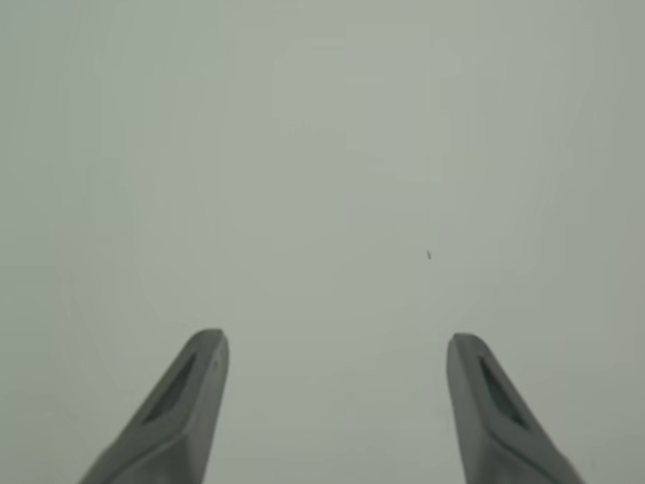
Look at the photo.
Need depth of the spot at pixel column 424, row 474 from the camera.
It's roughly 53.7cm from the lens.
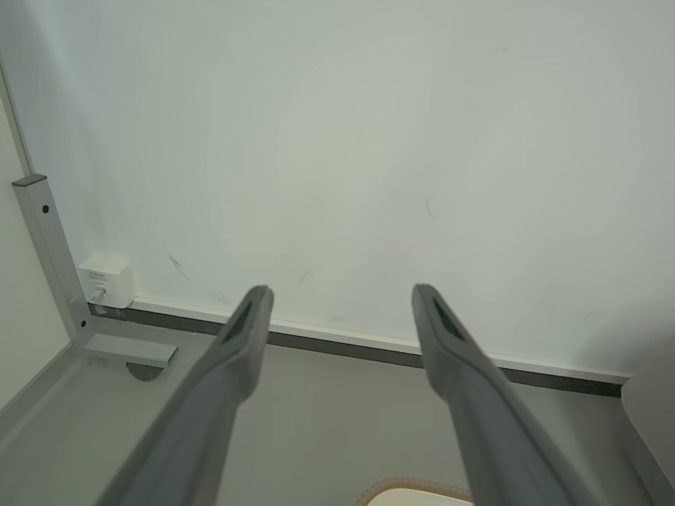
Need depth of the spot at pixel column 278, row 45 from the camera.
It's roughly 51.3cm from the lens.
